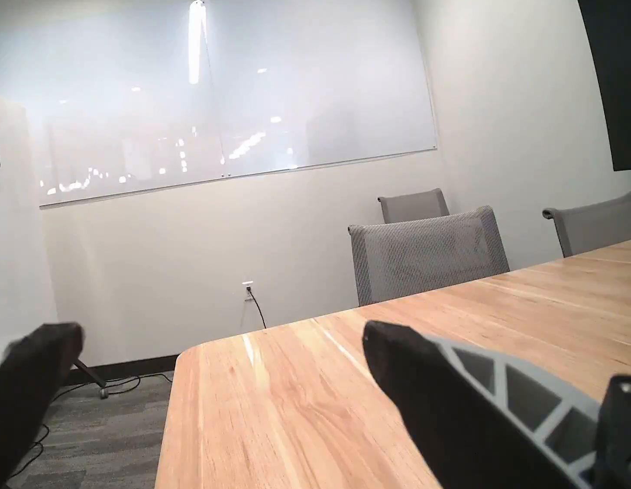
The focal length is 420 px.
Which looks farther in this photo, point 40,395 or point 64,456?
point 64,456

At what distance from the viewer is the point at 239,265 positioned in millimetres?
2717

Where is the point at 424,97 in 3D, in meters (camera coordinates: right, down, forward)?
(0.777, -1.007, 2.966)

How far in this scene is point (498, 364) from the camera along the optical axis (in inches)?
3.30

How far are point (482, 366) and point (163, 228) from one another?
2.69m

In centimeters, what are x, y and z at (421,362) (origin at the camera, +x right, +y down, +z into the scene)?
(2.3, 2.5, 9.3)

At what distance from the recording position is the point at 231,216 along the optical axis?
2.69m

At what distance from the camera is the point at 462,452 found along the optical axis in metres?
0.08

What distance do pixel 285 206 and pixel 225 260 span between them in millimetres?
530

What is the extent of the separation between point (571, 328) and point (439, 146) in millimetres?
2437

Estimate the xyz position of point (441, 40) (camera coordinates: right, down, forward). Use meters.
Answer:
(0.843, -1.292, 2.702)

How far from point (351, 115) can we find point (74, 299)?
2.20 meters

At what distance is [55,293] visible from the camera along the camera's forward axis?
233.7 cm

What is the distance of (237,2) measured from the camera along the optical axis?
2617mm

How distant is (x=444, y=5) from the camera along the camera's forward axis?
258.6cm

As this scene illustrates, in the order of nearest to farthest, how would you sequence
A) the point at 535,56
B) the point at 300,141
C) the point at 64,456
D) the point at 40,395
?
the point at 40,395 → the point at 64,456 → the point at 535,56 → the point at 300,141

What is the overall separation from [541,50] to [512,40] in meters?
0.21

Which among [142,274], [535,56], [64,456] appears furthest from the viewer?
[142,274]

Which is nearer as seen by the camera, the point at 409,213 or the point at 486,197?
the point at 486,197

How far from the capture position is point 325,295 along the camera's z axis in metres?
2.86

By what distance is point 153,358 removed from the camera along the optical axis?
8.582ft

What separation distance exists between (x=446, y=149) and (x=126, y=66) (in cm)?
219.3
